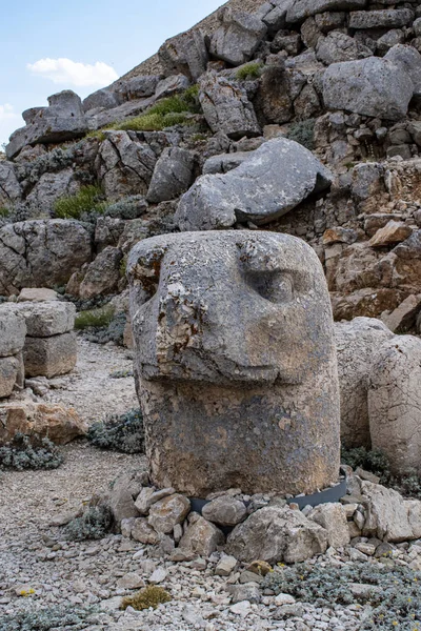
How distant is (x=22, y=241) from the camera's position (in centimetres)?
1570

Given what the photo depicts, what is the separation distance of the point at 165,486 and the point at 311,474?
868 mm

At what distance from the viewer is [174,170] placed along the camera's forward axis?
16578 mm

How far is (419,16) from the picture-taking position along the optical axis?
20531 mm

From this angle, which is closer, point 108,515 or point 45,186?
point 108,515

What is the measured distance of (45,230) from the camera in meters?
15.7

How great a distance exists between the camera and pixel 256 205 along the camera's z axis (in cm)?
1234

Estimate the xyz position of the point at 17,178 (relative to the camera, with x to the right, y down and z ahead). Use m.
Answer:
(-5.60, -3.98, 19.55)

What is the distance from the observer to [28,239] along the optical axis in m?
15.7

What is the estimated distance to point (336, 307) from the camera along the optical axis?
31.9 ft

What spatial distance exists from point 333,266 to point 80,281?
255 inches

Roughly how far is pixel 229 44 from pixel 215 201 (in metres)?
13.2

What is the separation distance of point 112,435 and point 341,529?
3.57m

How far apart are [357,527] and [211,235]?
73.3 inches

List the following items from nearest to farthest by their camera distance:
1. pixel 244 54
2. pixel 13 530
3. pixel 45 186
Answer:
pixel 13 530 < pixel 45 186 < pixel 244 54

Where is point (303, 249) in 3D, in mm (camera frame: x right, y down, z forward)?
(542, -383, 3922)

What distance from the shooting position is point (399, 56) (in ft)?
50.7

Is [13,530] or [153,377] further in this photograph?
[13,530]

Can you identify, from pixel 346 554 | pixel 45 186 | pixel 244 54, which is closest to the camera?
pixel 346 554

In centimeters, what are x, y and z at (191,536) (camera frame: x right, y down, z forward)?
(-11, 121, 367)

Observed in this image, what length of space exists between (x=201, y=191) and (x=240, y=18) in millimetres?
13617

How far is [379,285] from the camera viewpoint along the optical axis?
32.0 ft

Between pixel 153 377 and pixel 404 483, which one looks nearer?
pixel 153 377
